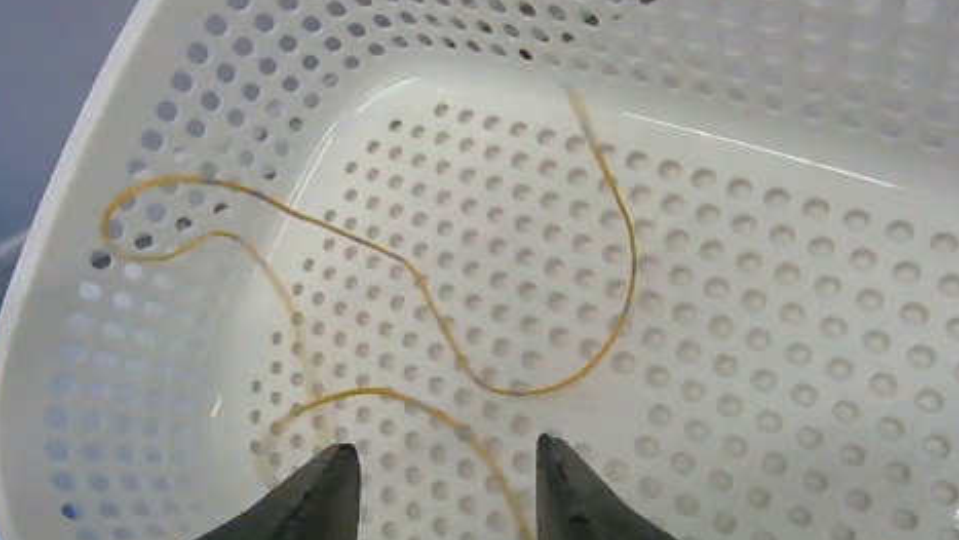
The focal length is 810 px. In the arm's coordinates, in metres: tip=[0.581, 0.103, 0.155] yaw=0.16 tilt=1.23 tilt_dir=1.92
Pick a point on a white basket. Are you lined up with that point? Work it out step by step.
White basket: at (840, 44)
Where the gripper would land if lowered straight down: (636, 521)
Error right in the picture ~ 0.076 m
Error up in the picture ~ 0.109 m
Picture right, in the arm's axes = (cos(yaw), sin(yaw)) = (cos(0.16), sin(0.16)) = (0.987, 0.159)
Picture up, in the arm's axes = (-sin(yaw), cos(yaw)) = (-0.159, 0.987)
Move = error right * picture right + error up * picture up = 0.076 * (0.987, 0.159) + 0.109 * (-0.159, 0.987) = (0.058, 0.120) m
New position = tip + move = (0.581, 0.103) + (0.058, 0.120) = (0.639, 0.223) m
Length of the move = sqrt(0.058**2 + 0.120**2) = 0.133 m
Lined up (within 0.02 m)? 0.133 >= 0.02, so no
